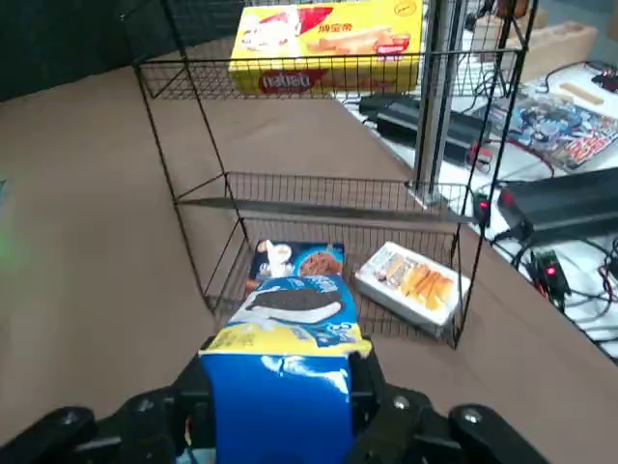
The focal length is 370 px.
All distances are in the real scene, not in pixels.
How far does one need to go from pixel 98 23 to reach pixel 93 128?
490 millimetres

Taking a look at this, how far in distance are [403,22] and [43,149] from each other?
3.774 ft

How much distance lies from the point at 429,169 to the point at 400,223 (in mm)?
119

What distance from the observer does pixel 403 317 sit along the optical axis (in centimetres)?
58.6

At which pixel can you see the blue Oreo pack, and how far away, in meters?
(280, 382), 0.111 meters

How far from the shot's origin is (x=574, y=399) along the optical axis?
0.494 meters

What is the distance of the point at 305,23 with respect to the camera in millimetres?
399

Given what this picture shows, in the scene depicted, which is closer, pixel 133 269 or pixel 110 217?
pixel 133 269

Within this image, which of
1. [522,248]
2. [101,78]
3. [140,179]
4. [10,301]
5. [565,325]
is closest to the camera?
[565,325]

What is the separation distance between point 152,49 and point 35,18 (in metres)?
0.370

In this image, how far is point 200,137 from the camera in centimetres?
104.4

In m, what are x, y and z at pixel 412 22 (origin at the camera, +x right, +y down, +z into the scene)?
(0.100, -0.212, 0.368)

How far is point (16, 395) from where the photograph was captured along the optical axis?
587 mm

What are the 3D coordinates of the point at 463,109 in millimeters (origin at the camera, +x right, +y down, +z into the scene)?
(400, -334, 984)

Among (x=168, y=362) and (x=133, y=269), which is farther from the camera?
(x=133, y=269)

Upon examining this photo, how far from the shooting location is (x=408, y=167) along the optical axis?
0.856 m

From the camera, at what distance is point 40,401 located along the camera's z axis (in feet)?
1.891

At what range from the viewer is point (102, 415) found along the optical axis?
55.1 cm
